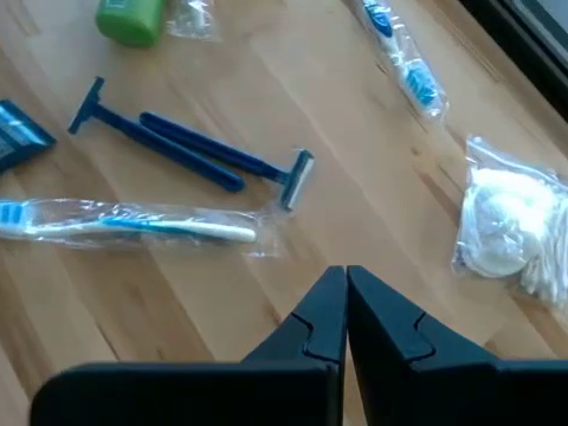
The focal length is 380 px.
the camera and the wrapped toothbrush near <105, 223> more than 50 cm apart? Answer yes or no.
no
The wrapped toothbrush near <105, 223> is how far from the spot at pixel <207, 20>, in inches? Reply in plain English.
The wrapped toothbrush near <105, 223> lies at a distance from the spot at pixel <207, 20> of about 6.5 in.
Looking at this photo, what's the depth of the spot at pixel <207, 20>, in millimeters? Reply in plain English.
The camera sees the spot at pixel <207, 20> at a depth of 286 mm.
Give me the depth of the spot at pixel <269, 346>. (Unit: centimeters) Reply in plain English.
The spot at pixel <269, 346> appears at a camera distance of 6.3 cm.
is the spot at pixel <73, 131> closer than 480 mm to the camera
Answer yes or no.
yes
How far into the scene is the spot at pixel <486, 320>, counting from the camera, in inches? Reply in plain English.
The spot at pixel <486, 320> lies at roughly 9.3 in from the camera.
